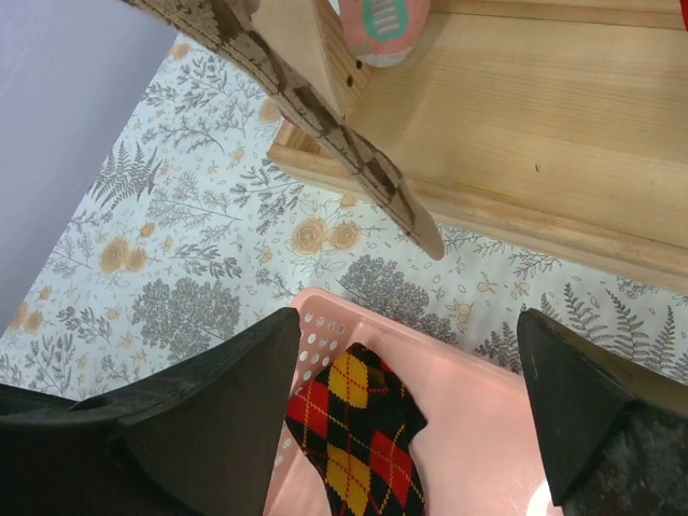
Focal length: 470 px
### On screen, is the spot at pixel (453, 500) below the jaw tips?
yes

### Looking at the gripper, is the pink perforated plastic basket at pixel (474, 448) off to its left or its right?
right

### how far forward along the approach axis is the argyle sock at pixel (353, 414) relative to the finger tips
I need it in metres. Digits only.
0.058

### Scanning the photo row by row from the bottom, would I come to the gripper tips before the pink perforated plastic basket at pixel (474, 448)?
no

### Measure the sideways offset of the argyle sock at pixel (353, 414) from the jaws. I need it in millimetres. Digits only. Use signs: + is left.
43

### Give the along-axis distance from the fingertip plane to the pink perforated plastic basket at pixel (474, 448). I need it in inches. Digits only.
1.4

